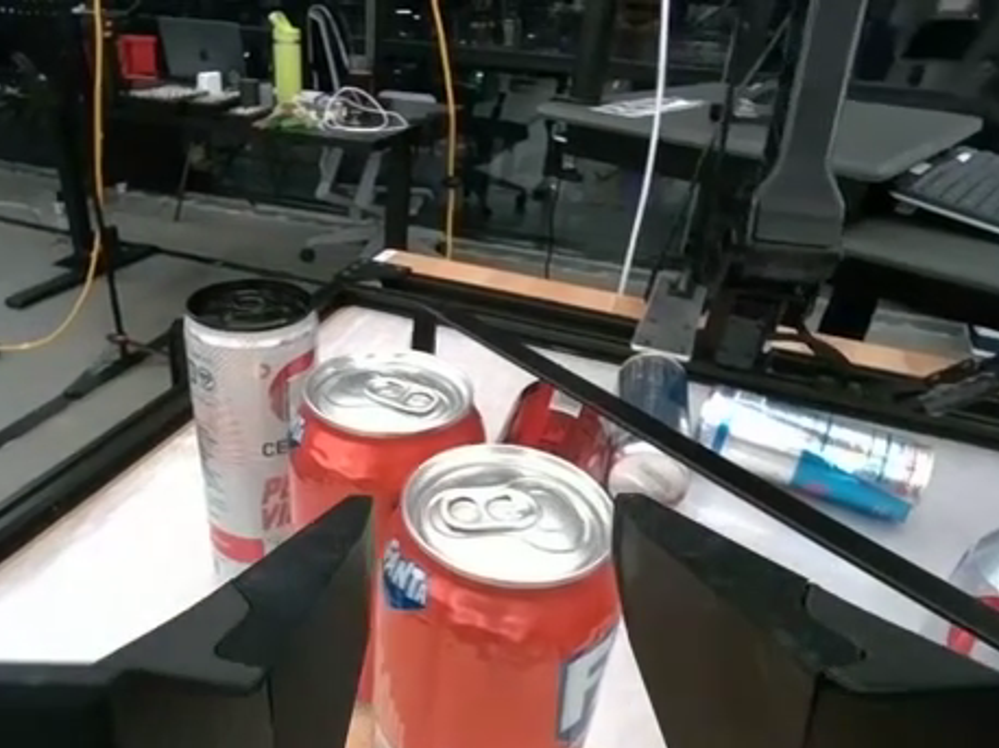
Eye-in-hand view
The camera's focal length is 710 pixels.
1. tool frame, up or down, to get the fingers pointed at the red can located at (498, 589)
It's down in the gripper's frame.
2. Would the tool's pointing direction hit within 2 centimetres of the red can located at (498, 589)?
No
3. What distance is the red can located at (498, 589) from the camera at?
16 centimetres, roughly.
